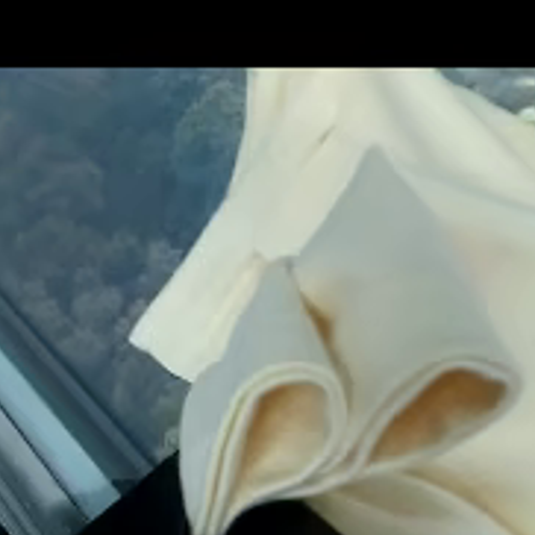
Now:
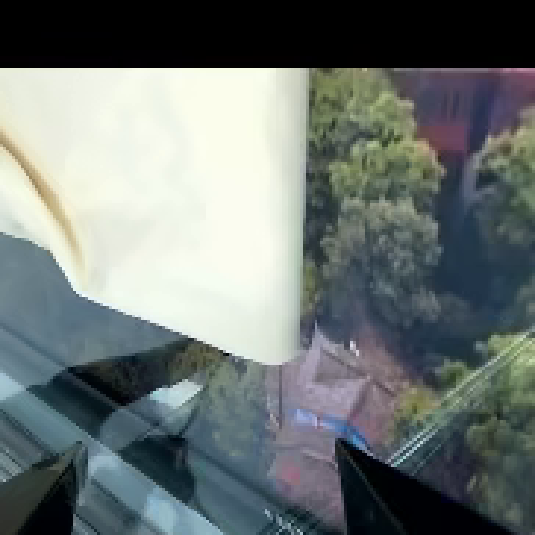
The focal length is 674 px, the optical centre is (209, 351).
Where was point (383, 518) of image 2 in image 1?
on the gripper
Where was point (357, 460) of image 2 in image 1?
on the gripper
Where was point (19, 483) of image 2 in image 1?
on the gripper
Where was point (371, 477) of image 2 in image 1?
on the gripper
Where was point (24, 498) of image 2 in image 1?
on the gripper
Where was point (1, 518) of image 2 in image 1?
on the gripper
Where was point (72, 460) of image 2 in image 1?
on the gripper
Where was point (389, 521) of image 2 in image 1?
on the gripper
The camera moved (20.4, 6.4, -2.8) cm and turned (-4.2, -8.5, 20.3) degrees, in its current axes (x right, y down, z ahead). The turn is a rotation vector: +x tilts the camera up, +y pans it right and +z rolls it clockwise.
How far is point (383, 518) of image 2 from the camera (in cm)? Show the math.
Match in image 1: it moves with the camera, so can't triangulate
Estimated depth ≈ 15.5 cm
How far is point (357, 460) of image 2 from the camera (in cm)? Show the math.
Match in image 1: it moves with the camera, so can't triangulate
Estimated depth ≈ 17.7 cm
